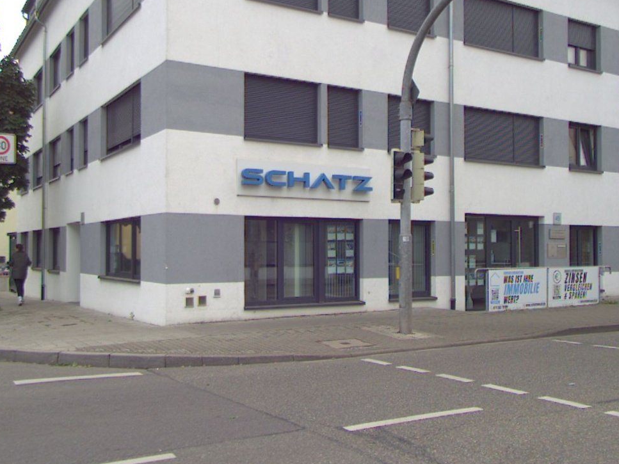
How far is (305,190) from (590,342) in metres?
5.93

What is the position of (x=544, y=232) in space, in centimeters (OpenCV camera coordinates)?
(624, 2, 1754)

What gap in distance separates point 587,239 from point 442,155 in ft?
20.9

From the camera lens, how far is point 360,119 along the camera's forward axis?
46.4 feet

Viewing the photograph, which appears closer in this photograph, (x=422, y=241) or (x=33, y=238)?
(x=422, y=241)

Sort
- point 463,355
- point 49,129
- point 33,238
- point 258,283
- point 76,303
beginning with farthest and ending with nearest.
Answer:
point 33,238
point 49,129
point 76,303
point 258,283
point 463,355

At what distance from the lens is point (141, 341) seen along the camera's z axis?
8711 mm

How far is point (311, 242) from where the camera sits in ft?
44.6

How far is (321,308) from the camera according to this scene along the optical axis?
44.2 feet

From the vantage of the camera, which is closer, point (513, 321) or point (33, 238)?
point (513, 321)

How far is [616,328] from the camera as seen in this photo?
39.4 feet

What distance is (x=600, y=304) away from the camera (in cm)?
1512

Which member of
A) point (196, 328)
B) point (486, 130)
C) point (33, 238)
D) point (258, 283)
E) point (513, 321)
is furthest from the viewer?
point (33, 238)

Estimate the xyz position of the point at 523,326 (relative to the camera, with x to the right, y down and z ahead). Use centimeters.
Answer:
(382, 164, 1173)

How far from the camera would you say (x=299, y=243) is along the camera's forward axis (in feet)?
44.5

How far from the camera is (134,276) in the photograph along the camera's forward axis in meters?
12.7

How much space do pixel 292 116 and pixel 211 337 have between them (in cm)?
562

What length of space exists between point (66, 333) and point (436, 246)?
29.5 feet

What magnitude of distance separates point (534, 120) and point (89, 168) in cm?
1179

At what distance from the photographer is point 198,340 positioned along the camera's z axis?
9005 mm

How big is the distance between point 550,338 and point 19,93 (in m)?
15.4

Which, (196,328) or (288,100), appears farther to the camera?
(288,100)

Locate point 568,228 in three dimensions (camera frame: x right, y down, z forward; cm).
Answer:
(799, -11, 2042)
